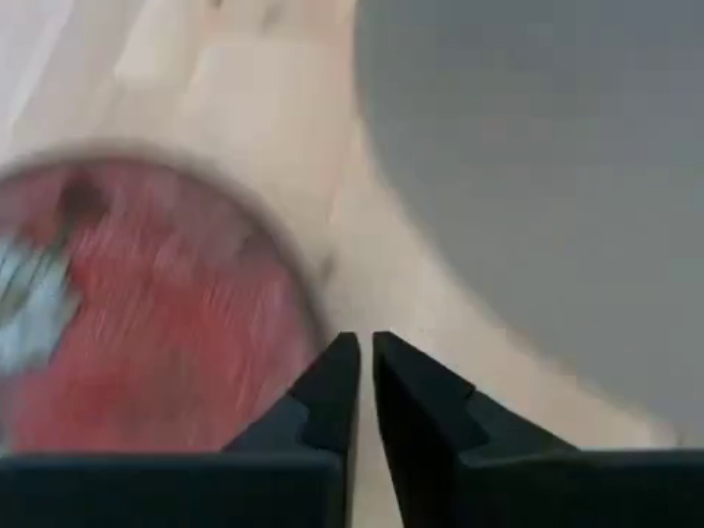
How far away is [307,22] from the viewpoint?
22.5 cm

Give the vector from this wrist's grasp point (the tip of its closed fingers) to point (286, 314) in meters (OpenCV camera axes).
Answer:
(-0.030, 0.000, 0.082)

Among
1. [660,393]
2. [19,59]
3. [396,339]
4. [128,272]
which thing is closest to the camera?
[396,339]

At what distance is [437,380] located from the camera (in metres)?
0.079

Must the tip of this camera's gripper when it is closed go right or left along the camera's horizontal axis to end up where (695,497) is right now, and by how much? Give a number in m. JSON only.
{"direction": "right", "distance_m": 0.023}

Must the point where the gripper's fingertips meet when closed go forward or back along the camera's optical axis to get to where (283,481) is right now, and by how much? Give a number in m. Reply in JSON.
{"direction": "back", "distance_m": 0.075}

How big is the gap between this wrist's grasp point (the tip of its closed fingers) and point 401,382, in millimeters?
30

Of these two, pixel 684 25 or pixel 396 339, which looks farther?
pixel 684 25

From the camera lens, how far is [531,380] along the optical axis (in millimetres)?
179

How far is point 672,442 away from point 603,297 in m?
0.054

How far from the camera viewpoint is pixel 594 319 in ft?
0.599

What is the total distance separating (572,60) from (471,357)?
0.442 feet

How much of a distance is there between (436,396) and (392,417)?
1.7 cm

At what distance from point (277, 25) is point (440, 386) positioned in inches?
8.16

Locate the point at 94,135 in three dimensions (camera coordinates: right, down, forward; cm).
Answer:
(-12.4, -6.2, 22.1)

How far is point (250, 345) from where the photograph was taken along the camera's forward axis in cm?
19.0

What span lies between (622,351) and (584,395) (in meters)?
0.022

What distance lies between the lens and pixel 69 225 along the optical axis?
0.690ft

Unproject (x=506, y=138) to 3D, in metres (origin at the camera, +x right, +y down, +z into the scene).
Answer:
(0.064, -0.052, 0.203)

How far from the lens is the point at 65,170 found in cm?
21.8

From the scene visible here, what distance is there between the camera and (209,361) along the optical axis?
0.189m

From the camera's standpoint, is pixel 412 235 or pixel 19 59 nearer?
pixel 412 235

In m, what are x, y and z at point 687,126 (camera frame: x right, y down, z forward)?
(0.134, -0.055, 0.198)

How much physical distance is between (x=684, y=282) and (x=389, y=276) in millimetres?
109

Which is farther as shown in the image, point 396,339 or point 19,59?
point 19,59

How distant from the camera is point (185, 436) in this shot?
0.600 feet

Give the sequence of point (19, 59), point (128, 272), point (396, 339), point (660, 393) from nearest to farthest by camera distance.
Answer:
point (396, 339)
point (660, 393)
point (128, 272)
point (19, 59)
